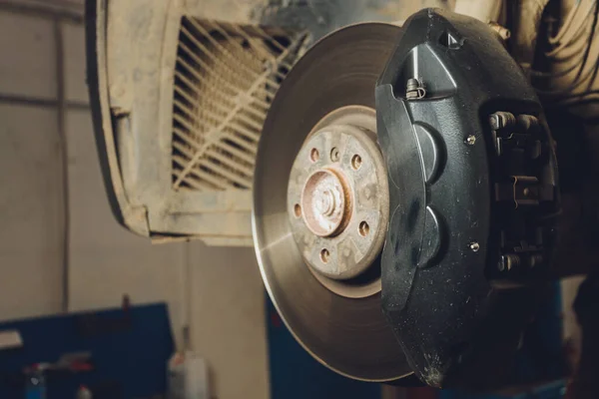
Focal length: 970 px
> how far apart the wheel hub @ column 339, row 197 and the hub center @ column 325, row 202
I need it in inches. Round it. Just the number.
1
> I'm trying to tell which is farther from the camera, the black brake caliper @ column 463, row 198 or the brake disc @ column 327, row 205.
brake disc
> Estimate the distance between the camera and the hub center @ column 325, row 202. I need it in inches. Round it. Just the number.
37
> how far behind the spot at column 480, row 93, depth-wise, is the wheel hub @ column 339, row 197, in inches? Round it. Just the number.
5
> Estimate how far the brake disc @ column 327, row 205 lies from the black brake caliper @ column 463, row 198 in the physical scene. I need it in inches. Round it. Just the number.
7
